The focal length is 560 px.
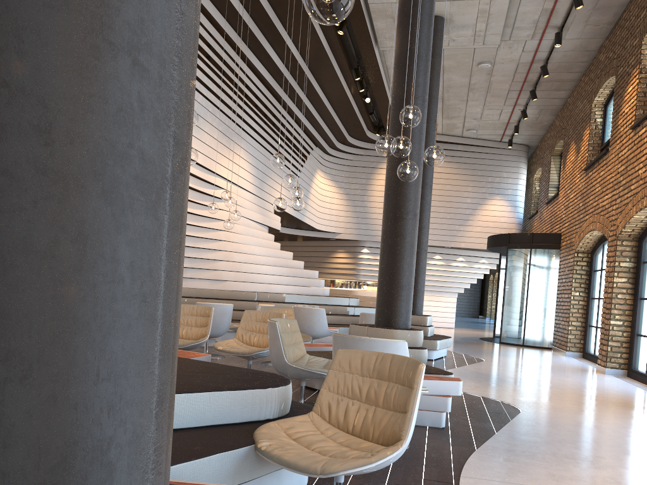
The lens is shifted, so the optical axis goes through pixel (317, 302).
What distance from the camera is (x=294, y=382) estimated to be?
619 centimetres

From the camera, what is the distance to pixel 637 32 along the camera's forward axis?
8725mm

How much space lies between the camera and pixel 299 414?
2.98 m

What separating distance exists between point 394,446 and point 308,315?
6260mm

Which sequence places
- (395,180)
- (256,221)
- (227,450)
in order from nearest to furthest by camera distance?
(227,450) < (395,180) < (256,221)

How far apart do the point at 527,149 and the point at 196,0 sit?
19338 millimetres

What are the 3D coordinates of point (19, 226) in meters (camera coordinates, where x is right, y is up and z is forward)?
(-0.23, 0.06, 0.43)

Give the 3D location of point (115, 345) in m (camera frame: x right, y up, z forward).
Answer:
(-0.18, -0.04, 0.49)

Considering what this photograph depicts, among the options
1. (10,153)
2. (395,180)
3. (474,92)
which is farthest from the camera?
(474,92)

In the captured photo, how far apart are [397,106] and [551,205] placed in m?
10.5

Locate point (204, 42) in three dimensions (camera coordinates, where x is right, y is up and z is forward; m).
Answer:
(-1.81, 4.18, 8.95)

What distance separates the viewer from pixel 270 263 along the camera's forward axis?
1112 centimetres

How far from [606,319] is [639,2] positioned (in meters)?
5.01

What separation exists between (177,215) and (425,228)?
9670 millimetres

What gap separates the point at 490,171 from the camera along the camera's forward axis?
58.5 feet

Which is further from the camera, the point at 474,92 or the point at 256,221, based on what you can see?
the point at 474,92

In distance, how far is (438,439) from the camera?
4157mm

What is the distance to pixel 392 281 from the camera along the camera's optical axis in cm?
564

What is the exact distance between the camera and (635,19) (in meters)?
8.84

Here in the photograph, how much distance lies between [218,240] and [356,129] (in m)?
7.88

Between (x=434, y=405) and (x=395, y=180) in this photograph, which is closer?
(x=434, y=405)

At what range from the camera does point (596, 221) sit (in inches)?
403

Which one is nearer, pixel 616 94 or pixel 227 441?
pixel 227 441
